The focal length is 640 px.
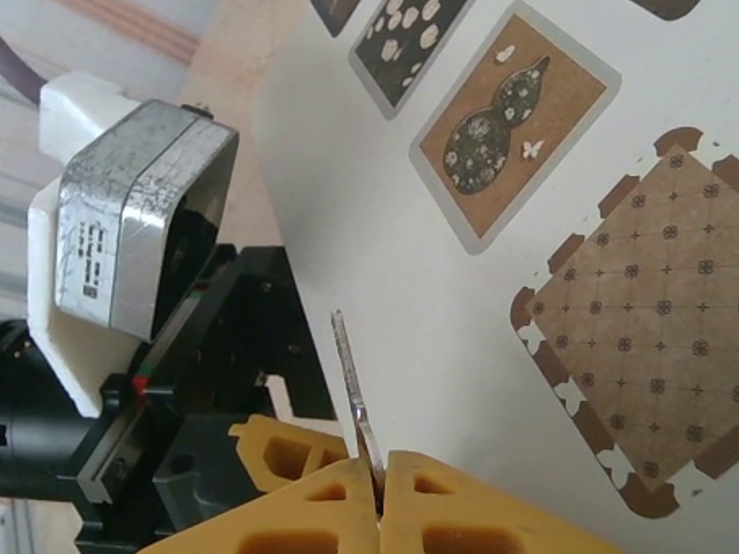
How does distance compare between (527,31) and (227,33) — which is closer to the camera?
(527,31)

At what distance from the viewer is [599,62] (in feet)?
0.338

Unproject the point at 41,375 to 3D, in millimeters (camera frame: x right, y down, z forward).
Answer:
(-95, 28, 187)

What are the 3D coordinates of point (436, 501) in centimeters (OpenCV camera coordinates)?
(0.8, 2.7, 7.8)

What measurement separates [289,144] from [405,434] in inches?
4.14

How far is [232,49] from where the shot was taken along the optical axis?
539 mm

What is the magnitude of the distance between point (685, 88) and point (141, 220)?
97 millimetres

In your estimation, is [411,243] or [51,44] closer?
[411,243]

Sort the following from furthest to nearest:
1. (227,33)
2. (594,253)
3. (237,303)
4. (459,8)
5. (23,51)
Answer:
(23,51) → (227,33) → (237,303) → (459,8) → (594,253)

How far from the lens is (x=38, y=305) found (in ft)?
0.464

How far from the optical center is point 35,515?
0.613 meters

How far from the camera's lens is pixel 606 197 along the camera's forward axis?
9.6 centimetres

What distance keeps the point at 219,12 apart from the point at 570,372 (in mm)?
602

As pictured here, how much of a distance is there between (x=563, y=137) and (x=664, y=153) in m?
0.020

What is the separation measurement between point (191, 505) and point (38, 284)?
0.058 m

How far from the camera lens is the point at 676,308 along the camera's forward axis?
8.3cm

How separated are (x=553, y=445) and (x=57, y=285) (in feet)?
0.343

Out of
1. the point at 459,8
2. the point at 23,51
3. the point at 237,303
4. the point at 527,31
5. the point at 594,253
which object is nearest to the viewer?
the point at 594,253

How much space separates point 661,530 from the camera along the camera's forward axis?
76 millimetres

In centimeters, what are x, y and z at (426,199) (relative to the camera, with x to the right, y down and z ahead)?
(1.2, -1.6, 13.2)

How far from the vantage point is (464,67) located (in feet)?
0.436

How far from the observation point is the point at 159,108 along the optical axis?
0.148 meters
